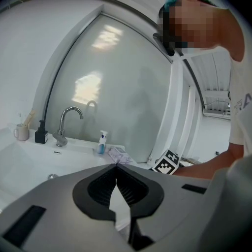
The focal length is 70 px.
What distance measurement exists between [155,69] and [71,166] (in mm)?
1486

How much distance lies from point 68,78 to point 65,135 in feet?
1.802

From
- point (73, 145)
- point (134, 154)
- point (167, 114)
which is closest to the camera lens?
point (73, 145)

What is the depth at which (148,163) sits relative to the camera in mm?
1230

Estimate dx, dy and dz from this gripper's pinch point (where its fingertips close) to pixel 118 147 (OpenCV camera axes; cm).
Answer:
(-4.2, 11.0, 43.2)

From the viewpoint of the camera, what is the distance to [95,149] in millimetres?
496

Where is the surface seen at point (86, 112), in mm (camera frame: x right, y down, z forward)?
(-368, -126, 636)

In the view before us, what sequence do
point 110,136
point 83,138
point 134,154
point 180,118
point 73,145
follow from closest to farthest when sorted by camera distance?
point 73,145 → point 83,138 → point 110,136 → point 134,154 → point 180,118

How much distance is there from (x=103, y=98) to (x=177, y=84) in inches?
49.74

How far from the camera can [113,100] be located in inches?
29.19

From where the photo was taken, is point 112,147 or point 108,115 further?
point 108,115

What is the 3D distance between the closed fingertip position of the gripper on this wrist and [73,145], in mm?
476

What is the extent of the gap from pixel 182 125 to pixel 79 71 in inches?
84.26

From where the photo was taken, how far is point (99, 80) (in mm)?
631

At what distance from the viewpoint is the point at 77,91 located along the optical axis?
1.804 feet

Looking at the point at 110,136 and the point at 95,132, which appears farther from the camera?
the point at 110,136

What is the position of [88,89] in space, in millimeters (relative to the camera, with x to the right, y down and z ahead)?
(-339, -345, 601)

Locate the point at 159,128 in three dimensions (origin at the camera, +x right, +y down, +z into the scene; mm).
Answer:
(556, 36, 1218)

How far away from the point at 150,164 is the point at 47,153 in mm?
1377

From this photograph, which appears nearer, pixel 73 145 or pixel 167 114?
pixel 73 145

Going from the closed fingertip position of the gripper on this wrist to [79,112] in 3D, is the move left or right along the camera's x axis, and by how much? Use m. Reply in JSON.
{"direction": "left", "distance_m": 0.294}

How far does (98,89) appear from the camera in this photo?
2.111ft

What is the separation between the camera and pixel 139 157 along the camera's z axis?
3.707ft

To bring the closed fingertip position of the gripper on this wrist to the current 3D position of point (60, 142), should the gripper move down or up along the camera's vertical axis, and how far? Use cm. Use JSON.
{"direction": "down", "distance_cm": 3.9}

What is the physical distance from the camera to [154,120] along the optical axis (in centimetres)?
111.9

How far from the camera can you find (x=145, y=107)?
968 mm

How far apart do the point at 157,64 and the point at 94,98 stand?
44.59 inches
